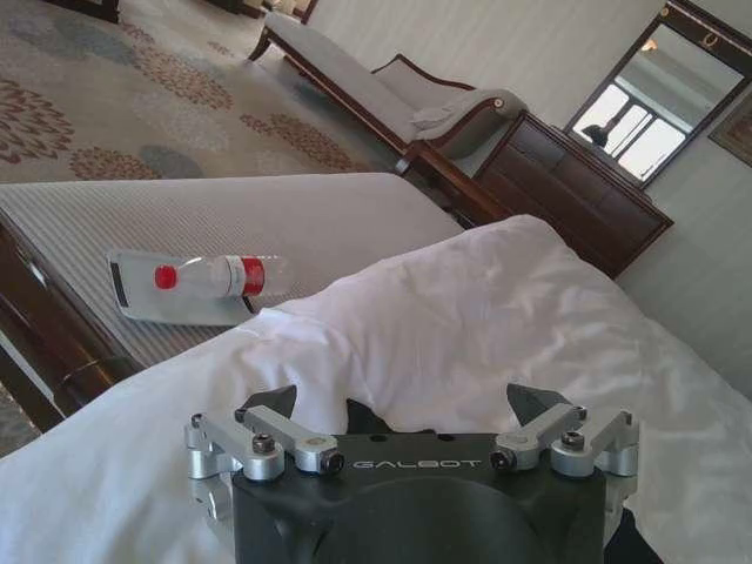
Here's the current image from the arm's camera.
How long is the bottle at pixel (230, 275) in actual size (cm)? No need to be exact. approx. 22 cm
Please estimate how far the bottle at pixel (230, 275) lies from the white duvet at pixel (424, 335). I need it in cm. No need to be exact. approx. 30 cm
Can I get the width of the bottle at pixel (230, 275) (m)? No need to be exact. approx. 0.06 m
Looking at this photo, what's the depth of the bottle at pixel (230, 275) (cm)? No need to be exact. approx. 67 cm
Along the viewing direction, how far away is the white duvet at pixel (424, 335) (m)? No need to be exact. approx. 0.57 m
